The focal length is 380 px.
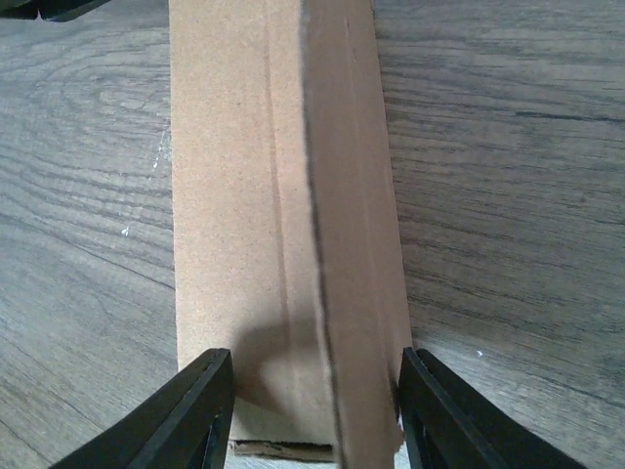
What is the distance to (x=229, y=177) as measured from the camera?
0.10m

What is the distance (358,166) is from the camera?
113 mm

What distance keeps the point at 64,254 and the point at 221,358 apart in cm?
23.7

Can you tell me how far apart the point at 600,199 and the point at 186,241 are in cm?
15.2

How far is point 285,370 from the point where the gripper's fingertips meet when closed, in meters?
0.01

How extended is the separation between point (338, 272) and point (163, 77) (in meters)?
0.22

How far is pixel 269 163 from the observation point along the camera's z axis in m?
0.10

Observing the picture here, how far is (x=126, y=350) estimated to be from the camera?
0.23 metres

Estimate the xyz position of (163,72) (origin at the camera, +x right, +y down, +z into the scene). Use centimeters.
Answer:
(-9.6, -10.6, 24.8)

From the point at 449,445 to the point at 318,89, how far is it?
84 millimetres

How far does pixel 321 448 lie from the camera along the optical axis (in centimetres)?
8.0

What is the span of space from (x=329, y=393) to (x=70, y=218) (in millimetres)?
260

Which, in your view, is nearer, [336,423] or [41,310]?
[336,423]

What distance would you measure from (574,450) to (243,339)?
5.30 inches

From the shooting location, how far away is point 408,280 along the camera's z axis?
0.17 meters

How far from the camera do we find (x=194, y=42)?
11.4 cm

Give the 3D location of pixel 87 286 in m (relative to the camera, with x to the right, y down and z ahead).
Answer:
(-0.150, 0.035, 0.253)

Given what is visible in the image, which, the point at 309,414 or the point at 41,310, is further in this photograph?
the point at 41,310

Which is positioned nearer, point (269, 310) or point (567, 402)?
point (269, 310)

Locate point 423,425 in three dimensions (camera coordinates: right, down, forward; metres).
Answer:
(0.023, 0.040, 0.078)

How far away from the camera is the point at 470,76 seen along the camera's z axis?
0.17 m

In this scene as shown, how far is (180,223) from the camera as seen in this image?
0.352ft

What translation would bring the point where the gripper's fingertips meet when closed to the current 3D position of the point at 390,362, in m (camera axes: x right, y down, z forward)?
(0.020, 0.000, 0.007)

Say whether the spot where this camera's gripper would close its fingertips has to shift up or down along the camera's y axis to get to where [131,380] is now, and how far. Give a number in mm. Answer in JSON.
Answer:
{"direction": "down", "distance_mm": 54}

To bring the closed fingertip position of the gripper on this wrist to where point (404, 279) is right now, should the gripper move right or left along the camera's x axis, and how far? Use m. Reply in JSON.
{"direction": "right", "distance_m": 0.041}

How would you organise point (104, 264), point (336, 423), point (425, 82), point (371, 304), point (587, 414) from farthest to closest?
point (104, 264)
point (425, 82)
point (587, 414)
point (371, 304)
point (336, 423)

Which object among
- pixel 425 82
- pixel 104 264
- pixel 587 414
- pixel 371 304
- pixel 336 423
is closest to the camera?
pixel 336 423
